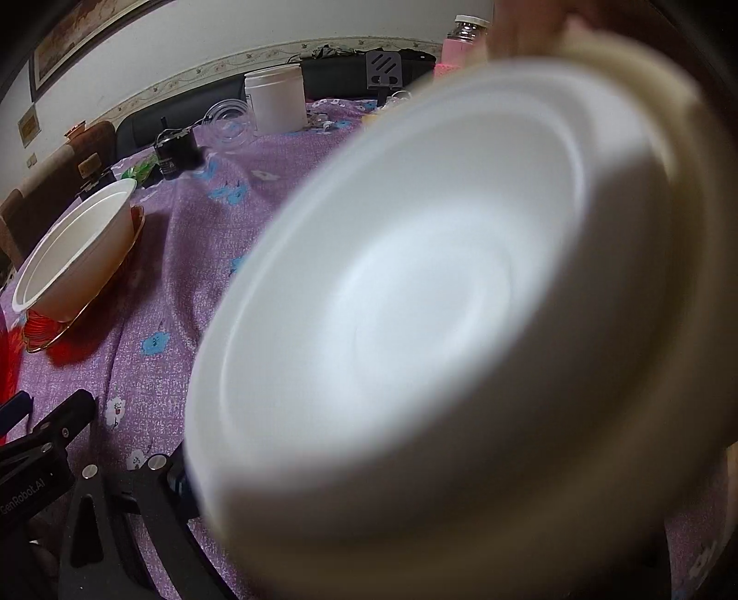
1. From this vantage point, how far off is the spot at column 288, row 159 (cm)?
26.0 centimetres from the camera.
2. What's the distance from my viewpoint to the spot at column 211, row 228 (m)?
0.187 metres, roughly.
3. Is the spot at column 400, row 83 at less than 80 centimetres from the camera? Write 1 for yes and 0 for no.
1
